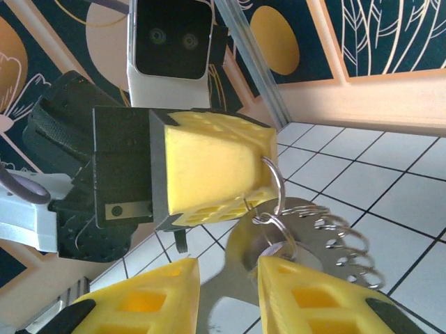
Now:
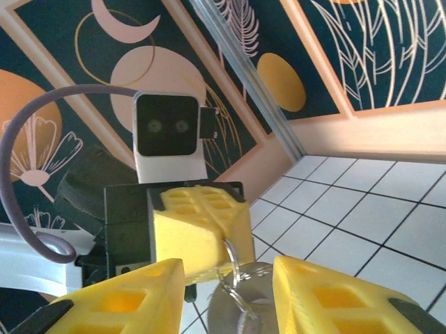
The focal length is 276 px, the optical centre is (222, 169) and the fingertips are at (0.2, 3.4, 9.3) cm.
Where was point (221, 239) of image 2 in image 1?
[259, 157]
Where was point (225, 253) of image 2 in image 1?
[263, 173]
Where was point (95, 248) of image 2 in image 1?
[73, 191]
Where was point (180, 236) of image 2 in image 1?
[203, 153]
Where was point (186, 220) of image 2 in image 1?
[210, 135]
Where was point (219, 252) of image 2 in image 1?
[255, 171]
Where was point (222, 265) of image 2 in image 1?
[257, 189]
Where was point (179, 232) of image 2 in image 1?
[201, 148]
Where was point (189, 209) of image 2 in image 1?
[210, 128]
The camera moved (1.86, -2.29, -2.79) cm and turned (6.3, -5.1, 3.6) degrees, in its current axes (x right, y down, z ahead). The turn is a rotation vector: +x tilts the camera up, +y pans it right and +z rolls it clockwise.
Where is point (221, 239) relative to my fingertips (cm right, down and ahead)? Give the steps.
In image 1: (259, 157)
Lens distortion: small
Corrected for the turn = (259, 157) rotated by (-6.3, 5.1, -3.6) degrees = (285, 184)
Shift in x = 285 - 221 = 64 px
Pixels from centre = 285 - 222 = 63 px
Depth = (focal length * move right - pixels from centre * move ahead) / shift = (276 * 1.86 - 63 * (-2.79)) / 64 = (513.36 - (-175.77)) / 64 = 689.13 / 64 = 10.8 cm
Right of the camera = (x - centre x) * depth / focal length = (221 - 222) * 10.8 / 276 = 0.0 cm
Down from the camera = (y - centre y) * depth / focal length = (239 - 169) * 10.8 / 276 = 2.7 cm
Offset = (right, down, depth) - fingertips = (0.0, 2.7, 10.8) - (0.2, 3.4, 9.3) = (-0.2, -0.7, 1.5) cm
Between the fingers? no
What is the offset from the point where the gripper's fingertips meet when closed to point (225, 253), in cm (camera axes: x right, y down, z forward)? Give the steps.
In image 1: (263, 173)
Lens distortion: small
Corrected for the turn = (263, 173) rotated by (-6.3, 5.1, -3.6) degrees = (290, 200)
Shift in x = 290 - 225 = 65 px
Pixels from centre = 290 - 222 = 68 px
Depth = (focal length * move right - pixels from centre * move ahead) / shift = (276 * 1.86 - 68 * (-2.79)) / 65 = (513.36 - (-189.72)) / 65 = 703.08 / 65 = 10.8 cm
Right of the camera = (x - centre x) * depth / focal length = (225 - 222) * 10.8 / 276 = 0.1 cm
Down from the camera = (y - centre y) * depth / focal length = (253 - 169) * 10.8 / 276 = 3.3 cm
Offset = (right, down, depth) - fingertips = (0.1, 3.3, 10.8) - (0.2, 3.4, 9.3) = (-0.1, -0.1, 1.5) cm
Between the fingers? maybe
